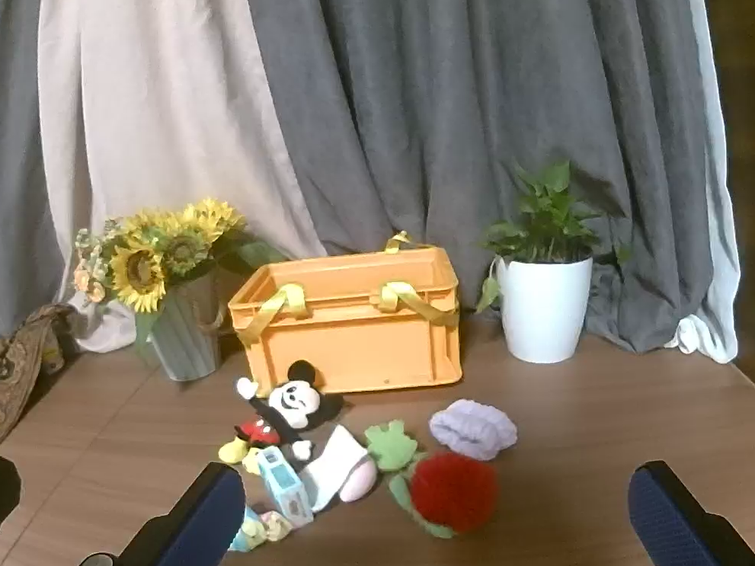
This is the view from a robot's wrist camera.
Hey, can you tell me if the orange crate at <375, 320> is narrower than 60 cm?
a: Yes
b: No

a

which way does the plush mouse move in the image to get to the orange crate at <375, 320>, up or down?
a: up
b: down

a

